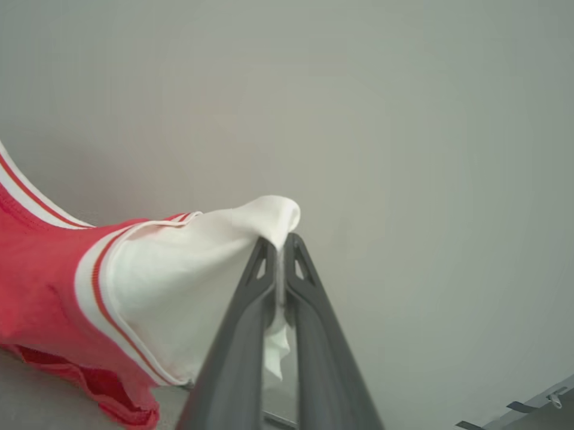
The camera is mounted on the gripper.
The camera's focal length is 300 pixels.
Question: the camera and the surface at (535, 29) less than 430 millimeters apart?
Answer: Yes.

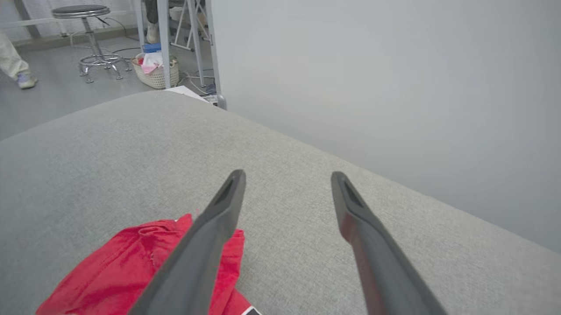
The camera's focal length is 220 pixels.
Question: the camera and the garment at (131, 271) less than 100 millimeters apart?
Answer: No.

